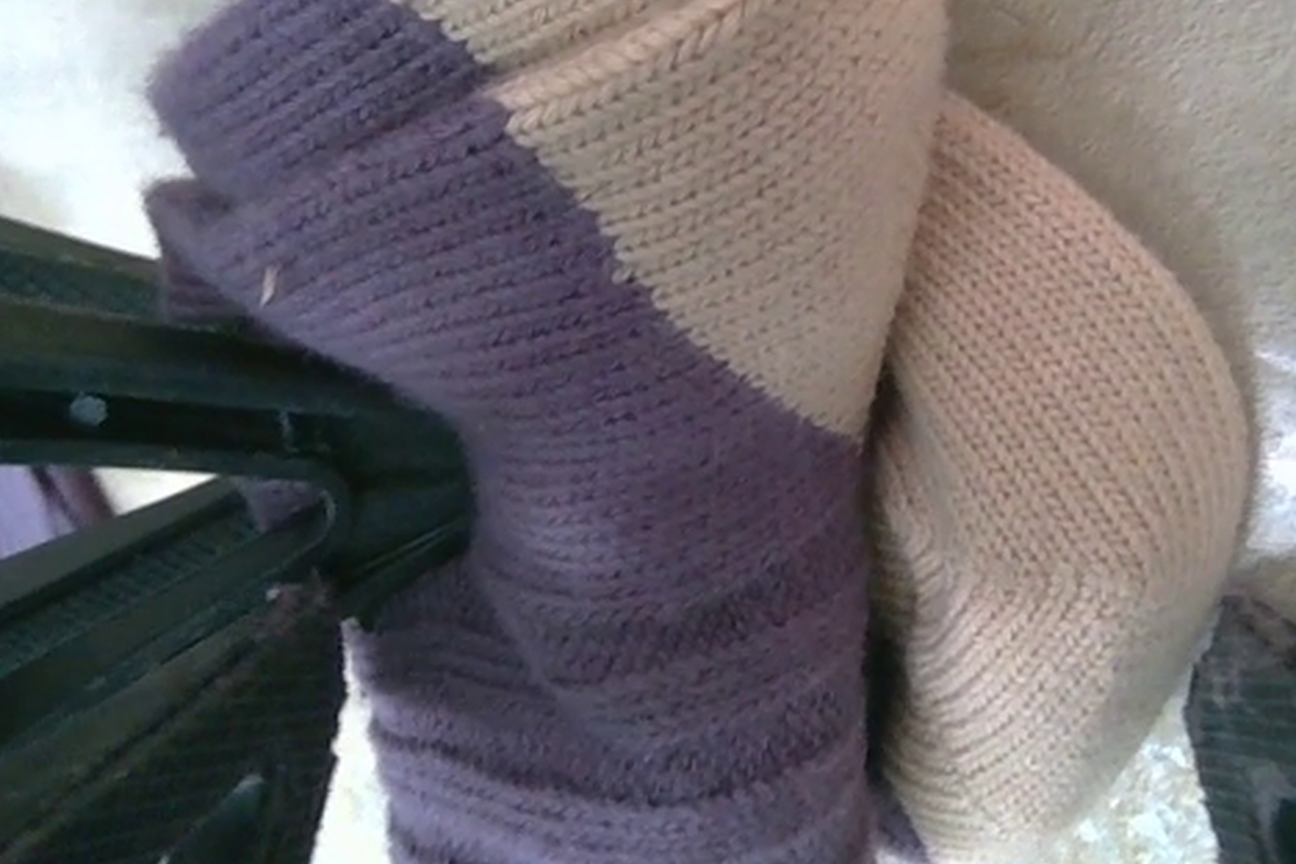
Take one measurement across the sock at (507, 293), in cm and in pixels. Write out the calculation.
True size ≈ 5.5 cm
Edge pixels: (184, 285), (893, 304)
Size in the image = √((893 - 184)² + (304 - 285)²) = 709 px
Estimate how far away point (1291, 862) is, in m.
0.080
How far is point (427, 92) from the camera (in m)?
0.066
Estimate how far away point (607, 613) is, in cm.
8.2
